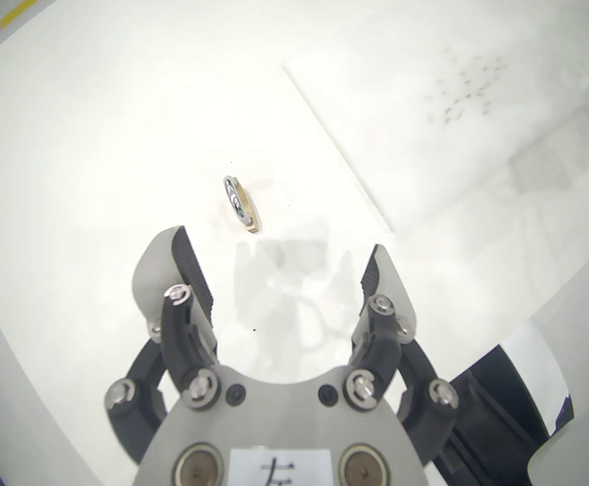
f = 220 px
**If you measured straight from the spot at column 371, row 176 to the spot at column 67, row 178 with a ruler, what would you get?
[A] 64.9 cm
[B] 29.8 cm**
[B] 29.8 cm

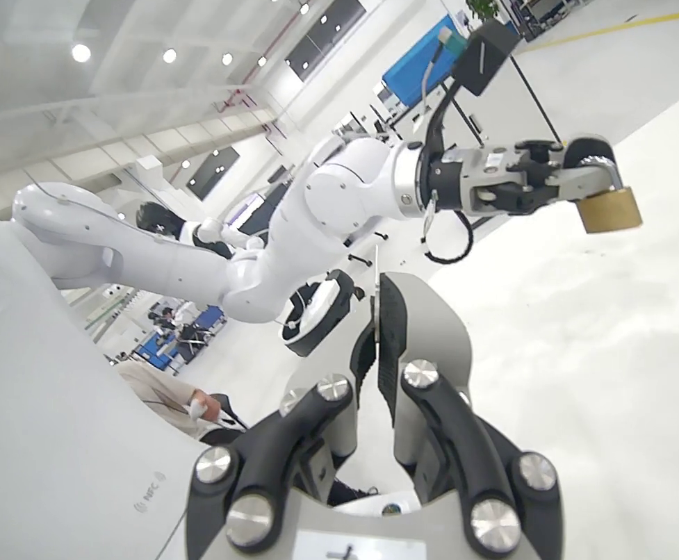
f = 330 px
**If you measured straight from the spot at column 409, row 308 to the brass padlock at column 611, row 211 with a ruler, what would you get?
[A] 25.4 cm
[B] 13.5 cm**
[A] 25.4 cm

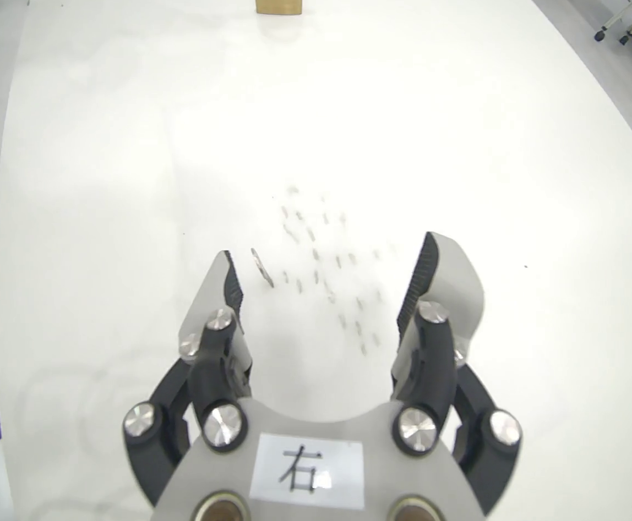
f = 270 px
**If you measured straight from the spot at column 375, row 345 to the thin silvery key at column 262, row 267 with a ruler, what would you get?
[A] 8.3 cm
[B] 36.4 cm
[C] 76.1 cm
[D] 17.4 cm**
[A] 8.3 cm

